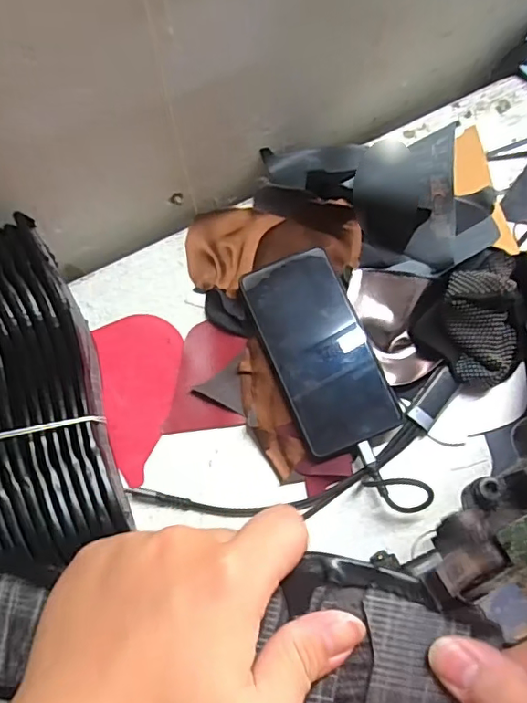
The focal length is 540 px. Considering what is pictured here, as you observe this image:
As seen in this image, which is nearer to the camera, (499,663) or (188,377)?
(499,663)

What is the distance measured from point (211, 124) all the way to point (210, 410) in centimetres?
22.8

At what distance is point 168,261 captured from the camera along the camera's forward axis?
485 mm

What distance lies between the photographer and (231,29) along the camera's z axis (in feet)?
1.319

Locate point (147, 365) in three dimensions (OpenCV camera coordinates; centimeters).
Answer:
(-9.5, 1.3, 44.7)

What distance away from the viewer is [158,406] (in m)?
0.434

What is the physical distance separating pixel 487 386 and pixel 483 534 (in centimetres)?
21.4

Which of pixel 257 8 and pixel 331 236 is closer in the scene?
pixel 257 8

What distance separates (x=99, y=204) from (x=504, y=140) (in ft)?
1.227

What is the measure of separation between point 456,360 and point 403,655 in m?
0.267

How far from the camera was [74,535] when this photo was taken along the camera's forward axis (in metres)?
0.350

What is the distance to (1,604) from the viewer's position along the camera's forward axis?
0.230 metres

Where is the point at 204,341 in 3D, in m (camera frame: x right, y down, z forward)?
(-0.049, -0.007, 0.452)

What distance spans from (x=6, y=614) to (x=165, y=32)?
0.349m

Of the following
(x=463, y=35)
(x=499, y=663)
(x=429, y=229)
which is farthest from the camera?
(x=463, y=35)

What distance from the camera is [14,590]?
23.2 cm

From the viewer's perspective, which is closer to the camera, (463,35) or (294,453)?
(294,453)

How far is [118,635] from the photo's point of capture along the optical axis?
0.582 ft

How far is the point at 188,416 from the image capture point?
1.416 feet

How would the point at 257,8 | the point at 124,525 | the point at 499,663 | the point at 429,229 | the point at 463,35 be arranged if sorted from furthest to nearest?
the point at 463,35
the point at 429,229
the point at 257,8
the point at 124,525
the point at 499,663

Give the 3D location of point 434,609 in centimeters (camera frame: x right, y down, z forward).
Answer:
(6.9, 10.4, 20.6)

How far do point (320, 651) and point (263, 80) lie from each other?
41.2 cm

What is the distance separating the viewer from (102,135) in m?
0.408
